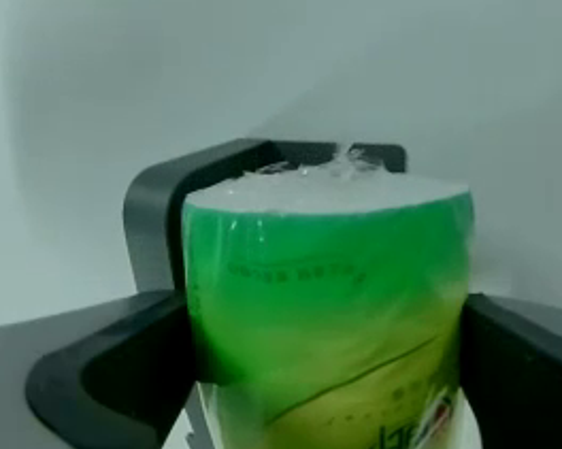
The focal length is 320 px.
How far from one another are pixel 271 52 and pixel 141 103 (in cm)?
10.3

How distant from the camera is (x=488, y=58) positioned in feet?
0.393

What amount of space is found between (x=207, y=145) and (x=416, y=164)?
126 mm

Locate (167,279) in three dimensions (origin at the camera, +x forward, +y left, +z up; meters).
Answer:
(0.124, 0.043, -0.022)

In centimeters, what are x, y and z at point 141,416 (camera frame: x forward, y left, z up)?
(6.6, 3.0, -4.2)

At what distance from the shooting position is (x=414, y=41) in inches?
5.13

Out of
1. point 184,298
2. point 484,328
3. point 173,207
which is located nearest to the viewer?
point 484,328

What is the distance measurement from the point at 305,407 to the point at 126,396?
0.035 metres

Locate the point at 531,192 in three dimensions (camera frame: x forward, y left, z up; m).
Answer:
(0.138, -0.129, 0.010)

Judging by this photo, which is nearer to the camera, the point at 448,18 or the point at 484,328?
the point at 484,328

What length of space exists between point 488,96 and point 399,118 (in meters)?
0.047

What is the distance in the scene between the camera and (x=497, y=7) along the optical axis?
0.354ft

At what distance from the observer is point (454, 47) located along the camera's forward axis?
12.4 cm

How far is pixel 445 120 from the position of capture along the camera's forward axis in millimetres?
140

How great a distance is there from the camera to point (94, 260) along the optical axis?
0.293 meters

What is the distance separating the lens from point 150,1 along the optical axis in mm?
174

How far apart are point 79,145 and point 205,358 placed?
9.59 inches

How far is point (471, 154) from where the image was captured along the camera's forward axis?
5.59 inches

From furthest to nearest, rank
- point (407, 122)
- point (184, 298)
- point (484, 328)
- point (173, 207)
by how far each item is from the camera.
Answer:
point (407, 122) > point (173, 207) > point (184, 298) > point (484, 328)

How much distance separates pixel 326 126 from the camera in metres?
0.166

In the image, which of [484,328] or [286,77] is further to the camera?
[286,77]

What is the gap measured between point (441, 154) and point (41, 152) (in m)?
0.338

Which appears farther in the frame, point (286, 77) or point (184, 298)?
point (286, 77)
